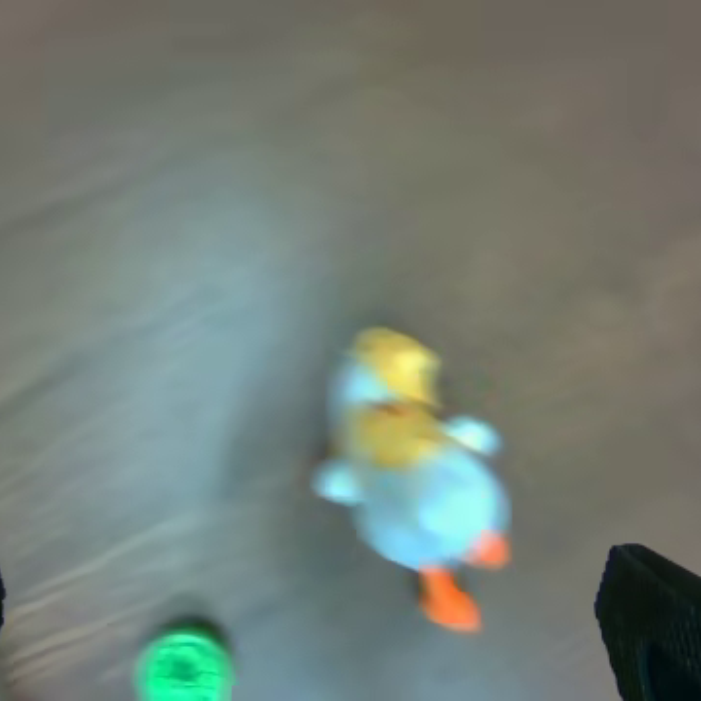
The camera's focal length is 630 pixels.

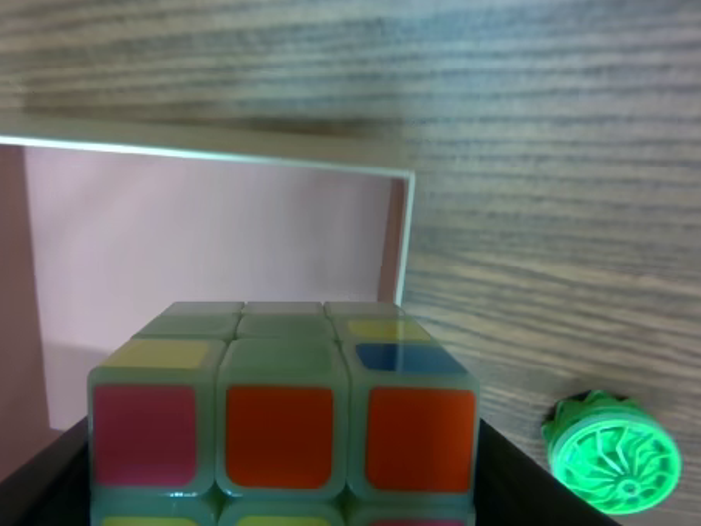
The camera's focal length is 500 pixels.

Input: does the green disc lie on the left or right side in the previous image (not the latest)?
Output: left
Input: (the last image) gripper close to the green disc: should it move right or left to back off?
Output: left
